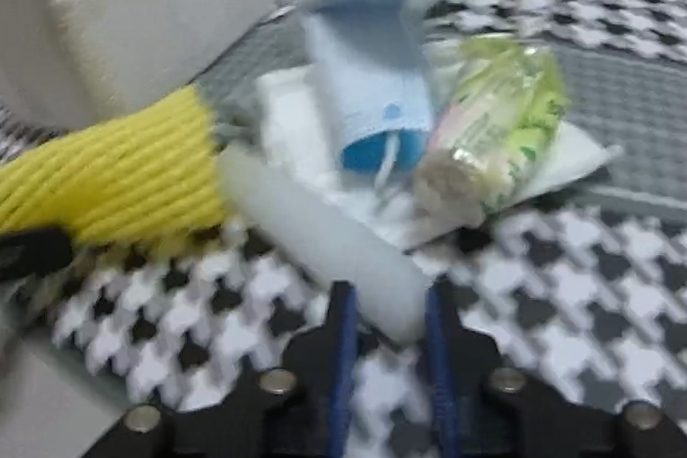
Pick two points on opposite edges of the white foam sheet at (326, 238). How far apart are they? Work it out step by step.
Physical span ≈ 2.1 cm
Opposite edges: (303, 268), (346, 213)
Span in the image = sqrt((346 - 303)^2 + (268 - 213)^2) = 70 px
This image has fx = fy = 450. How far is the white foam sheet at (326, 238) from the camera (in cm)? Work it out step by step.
Distance from the camera = focal length * physical span / span in the image = 450 * 2.1 / 70 = 13.5 cm
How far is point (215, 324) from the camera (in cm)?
13.1
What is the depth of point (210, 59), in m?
0.249
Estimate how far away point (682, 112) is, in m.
0.180
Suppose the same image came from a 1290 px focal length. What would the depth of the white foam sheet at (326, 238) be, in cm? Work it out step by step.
Distance from the camera = focal length * physical span / span in the image = 1290 * 2.1 / 70 = 38.7 cm
